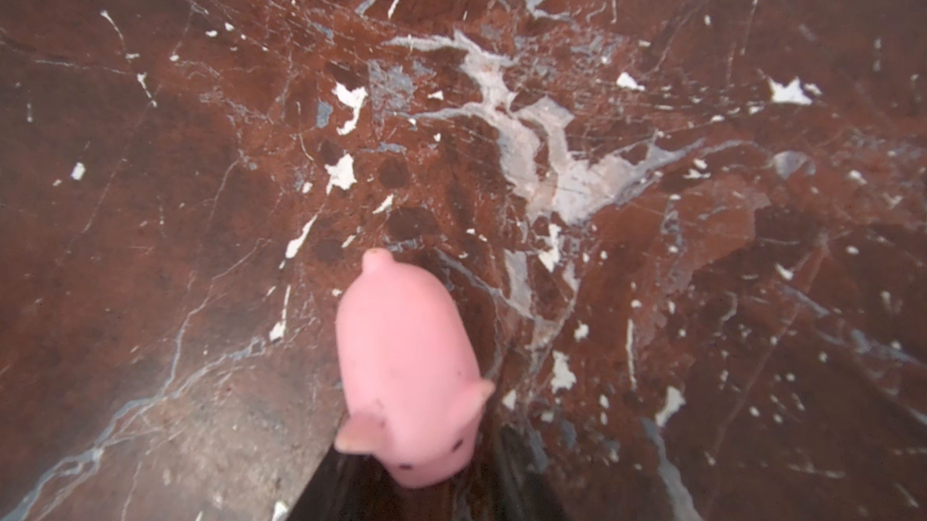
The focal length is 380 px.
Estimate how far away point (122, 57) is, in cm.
13.0
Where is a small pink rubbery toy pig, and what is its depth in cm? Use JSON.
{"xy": [418, 392], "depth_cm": 7.8}
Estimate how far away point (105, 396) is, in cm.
10.4
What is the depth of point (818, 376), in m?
0.101
